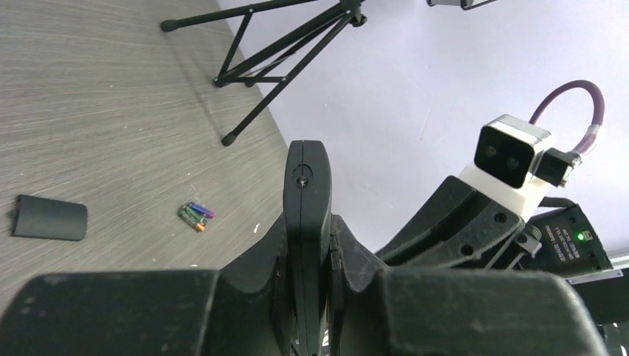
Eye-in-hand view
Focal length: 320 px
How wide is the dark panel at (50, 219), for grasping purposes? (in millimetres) approximately 37 millimetres
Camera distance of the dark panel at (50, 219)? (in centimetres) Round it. approximately 30 centimetres
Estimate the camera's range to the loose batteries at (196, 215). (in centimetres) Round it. approximately 46 centimetres
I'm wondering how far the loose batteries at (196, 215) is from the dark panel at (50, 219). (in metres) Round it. approximately 0.18 metres
